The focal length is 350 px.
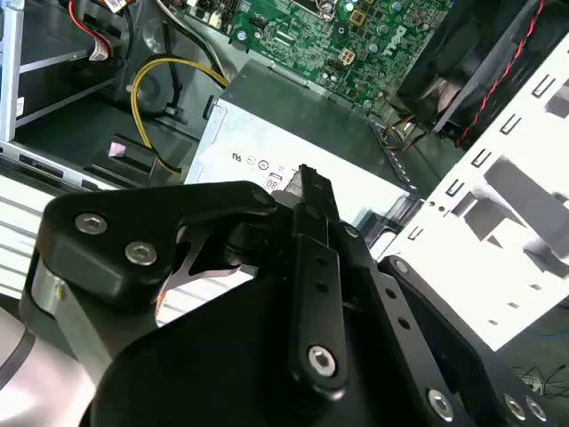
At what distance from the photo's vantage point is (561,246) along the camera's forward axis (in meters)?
0.271

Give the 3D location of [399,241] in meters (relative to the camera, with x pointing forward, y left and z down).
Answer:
(0.230, -0.076, 0.020)

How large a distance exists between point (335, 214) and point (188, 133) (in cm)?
27.4

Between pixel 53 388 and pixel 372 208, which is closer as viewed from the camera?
pixel 372 208

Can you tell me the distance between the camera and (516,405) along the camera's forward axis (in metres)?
0.079

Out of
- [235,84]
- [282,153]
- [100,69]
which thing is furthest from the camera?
[100,69]

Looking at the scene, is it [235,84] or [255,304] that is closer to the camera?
[255,304]

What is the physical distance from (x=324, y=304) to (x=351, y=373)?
0.015 meters

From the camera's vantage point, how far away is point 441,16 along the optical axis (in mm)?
295

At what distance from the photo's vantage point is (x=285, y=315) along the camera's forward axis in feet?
0.254

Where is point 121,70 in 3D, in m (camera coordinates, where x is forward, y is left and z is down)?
(0.335, 0.155, -0.134)

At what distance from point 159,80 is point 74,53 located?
0.096 metres

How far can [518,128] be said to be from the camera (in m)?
0.186

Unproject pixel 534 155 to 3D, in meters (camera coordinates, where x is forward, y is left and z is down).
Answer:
(0.366, -0.264, -0.058)

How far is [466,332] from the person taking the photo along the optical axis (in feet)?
0.326

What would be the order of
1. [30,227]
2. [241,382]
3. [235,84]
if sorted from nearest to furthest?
[241,382] < [235,84] < [30,227]

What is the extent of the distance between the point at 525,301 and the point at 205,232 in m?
0.540

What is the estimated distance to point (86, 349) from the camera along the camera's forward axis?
0.071 metres

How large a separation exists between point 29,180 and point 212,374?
221 mm

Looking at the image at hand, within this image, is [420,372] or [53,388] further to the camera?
[53,388]

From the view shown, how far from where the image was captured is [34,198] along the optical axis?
0.226 m

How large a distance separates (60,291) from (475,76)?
0.678 ft

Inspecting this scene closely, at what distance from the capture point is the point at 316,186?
0.494 ft
